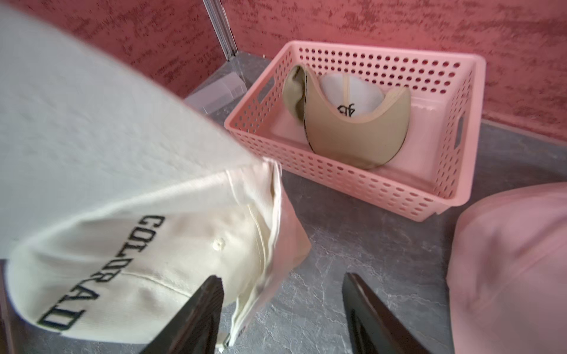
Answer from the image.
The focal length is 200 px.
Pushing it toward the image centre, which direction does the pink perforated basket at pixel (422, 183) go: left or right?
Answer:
left
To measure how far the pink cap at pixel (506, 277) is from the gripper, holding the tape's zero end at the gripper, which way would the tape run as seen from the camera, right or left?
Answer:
right
